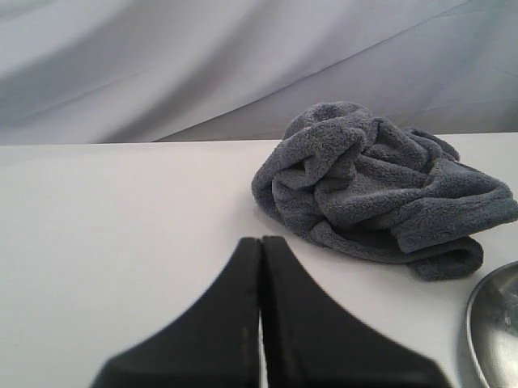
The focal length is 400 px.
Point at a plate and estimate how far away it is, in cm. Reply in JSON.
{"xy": [494, 324], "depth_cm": 32.2}
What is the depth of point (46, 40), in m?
1.007
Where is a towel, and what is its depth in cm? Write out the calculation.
Pixel: (381, 185)
Endpoints: (275, 149), (478, 232)
Size in pixels = sqrt((478 - 275)^2 + (232 - 149)^2) = 219 px
Physical size: about 22.0 cm
Distance from the camera = focal length * physical size / size in pixels = 400 * 22.0 / 219 = 40.2 cm
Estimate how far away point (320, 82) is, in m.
1.099
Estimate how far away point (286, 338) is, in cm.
6.4
